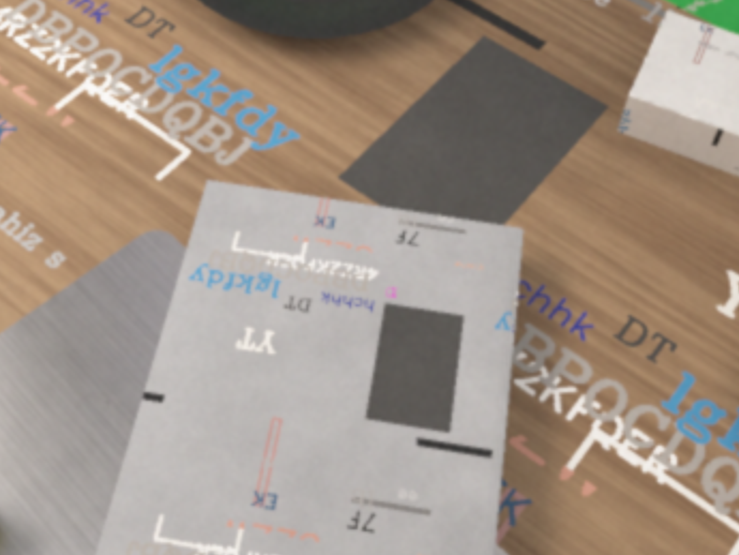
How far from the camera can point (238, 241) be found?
534mm

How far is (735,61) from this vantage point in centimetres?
60.1

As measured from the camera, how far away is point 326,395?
49.5 centimetres

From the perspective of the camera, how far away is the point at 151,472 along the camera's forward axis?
47.3 centimetres

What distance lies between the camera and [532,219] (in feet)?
1.89

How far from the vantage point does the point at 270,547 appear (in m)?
0.46

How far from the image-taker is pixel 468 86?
0.62m

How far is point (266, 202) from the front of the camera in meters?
0.55

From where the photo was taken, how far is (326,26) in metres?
0.62
